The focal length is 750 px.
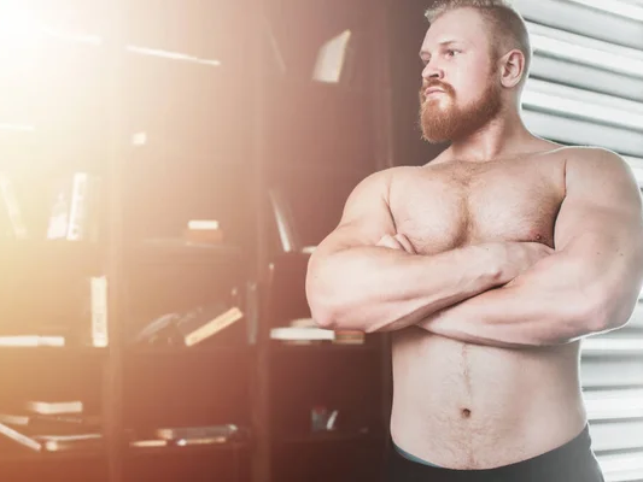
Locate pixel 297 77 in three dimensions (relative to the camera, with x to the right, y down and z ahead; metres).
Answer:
(-0.09, -0.62, 2.81)

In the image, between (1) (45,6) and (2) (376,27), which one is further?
(2) (376,27)

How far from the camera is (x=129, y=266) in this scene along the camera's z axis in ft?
8.22

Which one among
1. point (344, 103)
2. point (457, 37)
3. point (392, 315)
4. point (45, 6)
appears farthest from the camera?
point (344, 103)

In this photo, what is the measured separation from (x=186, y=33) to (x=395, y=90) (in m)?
0.84

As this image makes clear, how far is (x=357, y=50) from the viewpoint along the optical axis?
117 inches

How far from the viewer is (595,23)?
321cm

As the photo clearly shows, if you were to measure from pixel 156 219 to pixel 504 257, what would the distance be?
5.16 ft

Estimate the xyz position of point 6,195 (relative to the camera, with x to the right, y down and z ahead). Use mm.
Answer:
(-967, -139, 2285)

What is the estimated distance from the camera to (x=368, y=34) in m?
2.96

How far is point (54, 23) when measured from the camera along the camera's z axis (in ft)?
8.09

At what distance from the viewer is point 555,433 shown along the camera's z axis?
159 cm

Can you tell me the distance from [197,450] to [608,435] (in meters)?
1.70

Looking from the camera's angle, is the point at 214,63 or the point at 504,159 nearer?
the point at 504,159

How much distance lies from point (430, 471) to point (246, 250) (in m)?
1.24

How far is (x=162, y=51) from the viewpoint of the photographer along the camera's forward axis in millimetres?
2605

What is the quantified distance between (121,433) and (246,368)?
0.55 meters

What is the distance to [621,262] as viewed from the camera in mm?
1495

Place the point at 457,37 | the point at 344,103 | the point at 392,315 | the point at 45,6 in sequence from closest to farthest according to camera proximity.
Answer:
the point at 392,315
the point at 457,37
the point at 45,6
the point at 344,103

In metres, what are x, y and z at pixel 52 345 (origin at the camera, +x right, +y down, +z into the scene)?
(-0.82, 0.32, 2.27)

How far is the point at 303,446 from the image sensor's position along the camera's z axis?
2.65 meters

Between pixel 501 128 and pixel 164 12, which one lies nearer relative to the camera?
pixel 501 128

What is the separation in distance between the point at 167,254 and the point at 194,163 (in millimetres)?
339
